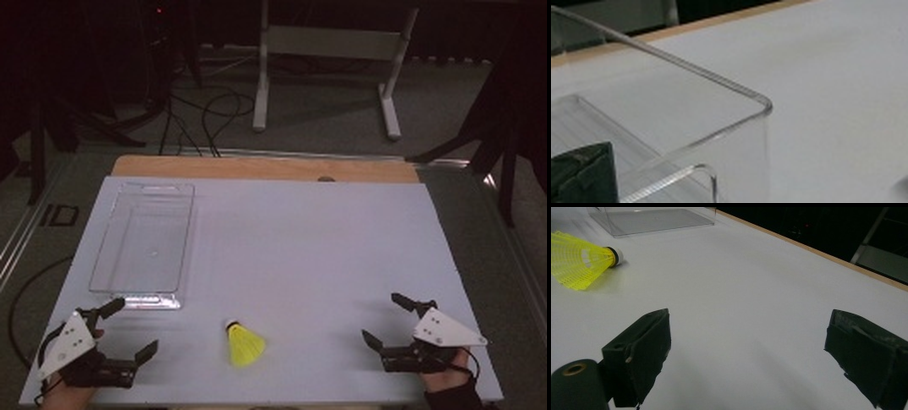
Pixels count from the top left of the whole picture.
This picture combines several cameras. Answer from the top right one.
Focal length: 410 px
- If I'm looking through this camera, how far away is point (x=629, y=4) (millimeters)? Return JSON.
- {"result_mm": 1163}
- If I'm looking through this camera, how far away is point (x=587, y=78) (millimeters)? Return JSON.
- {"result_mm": 338}
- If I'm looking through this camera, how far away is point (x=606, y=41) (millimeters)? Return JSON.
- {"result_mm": 287}
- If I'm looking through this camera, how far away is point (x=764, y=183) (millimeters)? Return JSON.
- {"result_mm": 174}
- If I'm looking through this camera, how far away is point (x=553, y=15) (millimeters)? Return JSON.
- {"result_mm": 355}
